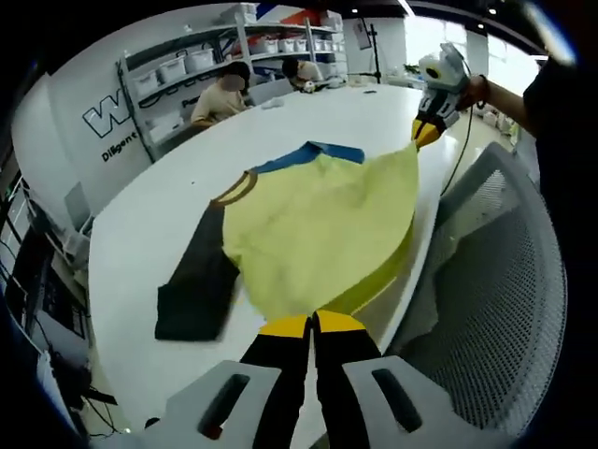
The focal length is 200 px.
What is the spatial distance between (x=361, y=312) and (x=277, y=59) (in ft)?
13.506

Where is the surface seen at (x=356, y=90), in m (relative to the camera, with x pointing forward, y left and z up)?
(1.185, -0.391, 0.988)

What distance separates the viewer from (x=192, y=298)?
24.7 cm

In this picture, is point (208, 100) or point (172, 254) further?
point (208, 100)

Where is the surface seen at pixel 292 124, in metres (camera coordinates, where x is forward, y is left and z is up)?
(0.703, 0.041, 0.386)

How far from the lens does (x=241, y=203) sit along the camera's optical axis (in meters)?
0.390

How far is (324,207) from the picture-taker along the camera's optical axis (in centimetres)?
33.1

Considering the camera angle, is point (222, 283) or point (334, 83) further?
point (334, 83)

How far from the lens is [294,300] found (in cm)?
22.2

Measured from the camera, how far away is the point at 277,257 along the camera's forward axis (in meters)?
0.279

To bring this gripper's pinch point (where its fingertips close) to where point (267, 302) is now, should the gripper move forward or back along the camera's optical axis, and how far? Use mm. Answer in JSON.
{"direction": "forward", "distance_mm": 109}

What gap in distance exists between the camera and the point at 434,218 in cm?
28.8

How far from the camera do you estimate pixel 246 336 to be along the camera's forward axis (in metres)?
0.211

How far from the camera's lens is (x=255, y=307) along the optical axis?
0.237m

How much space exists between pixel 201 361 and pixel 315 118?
2.759ft

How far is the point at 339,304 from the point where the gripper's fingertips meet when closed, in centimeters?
10.5

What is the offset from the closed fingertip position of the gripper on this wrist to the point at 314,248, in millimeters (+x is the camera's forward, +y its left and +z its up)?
(149, -18, 17)

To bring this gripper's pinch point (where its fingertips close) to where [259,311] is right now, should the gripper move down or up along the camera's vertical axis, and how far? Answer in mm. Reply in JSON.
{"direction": "down", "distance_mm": 61}

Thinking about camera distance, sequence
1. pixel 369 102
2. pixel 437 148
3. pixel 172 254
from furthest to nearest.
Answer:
pixel 369 102 → pixel 437 148 → pixel 172 254

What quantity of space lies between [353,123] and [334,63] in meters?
4.360

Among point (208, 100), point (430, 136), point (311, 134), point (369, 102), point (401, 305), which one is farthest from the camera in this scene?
point (208, 100)

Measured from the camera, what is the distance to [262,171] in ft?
1.521

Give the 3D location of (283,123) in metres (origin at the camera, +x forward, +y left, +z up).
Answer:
(0.747, 0.083, 0.420)

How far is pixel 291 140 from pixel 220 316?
1.746 feet

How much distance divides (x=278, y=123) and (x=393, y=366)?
0.863 meters

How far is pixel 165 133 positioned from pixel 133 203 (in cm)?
160.1

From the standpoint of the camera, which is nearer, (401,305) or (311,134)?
(401,305)
